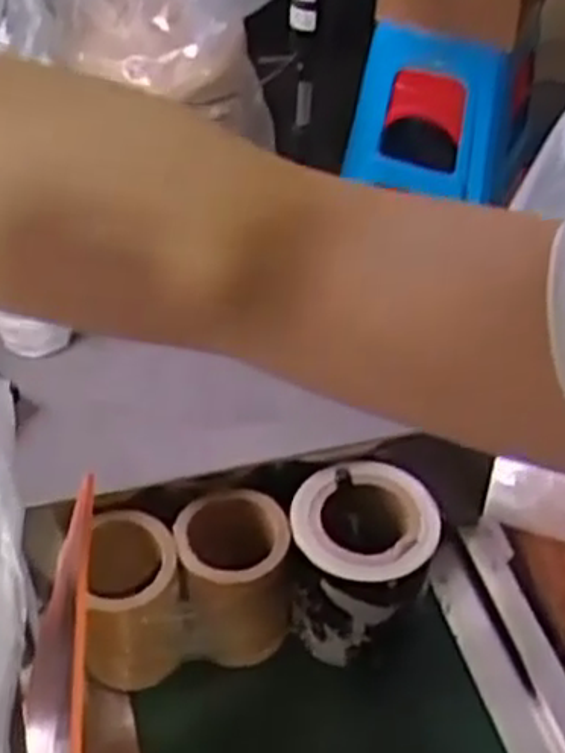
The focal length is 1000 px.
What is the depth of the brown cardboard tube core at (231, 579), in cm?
88.2
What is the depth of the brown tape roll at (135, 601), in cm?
86.4
